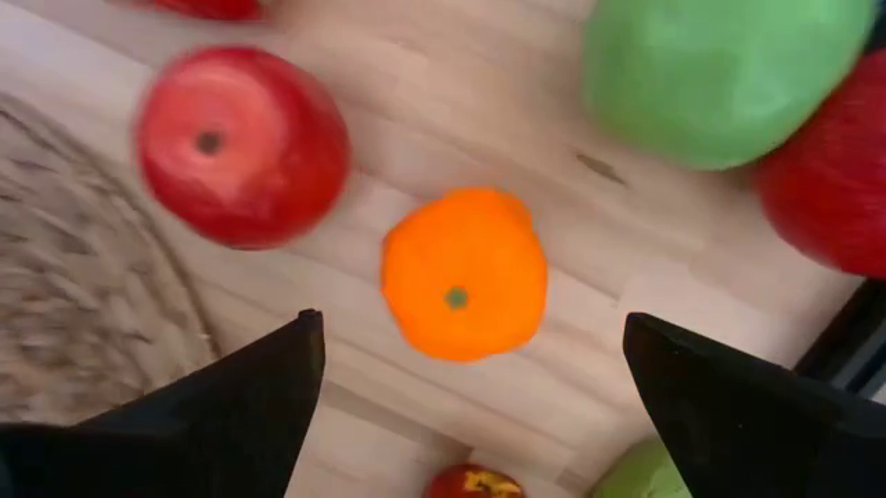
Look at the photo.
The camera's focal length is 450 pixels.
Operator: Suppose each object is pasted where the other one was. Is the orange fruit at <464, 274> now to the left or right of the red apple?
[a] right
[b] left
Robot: b
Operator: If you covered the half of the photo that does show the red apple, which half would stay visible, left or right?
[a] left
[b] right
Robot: b
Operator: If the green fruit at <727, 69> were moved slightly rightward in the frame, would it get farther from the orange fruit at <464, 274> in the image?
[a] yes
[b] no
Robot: a
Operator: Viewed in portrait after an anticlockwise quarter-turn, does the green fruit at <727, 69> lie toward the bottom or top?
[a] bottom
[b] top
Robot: b
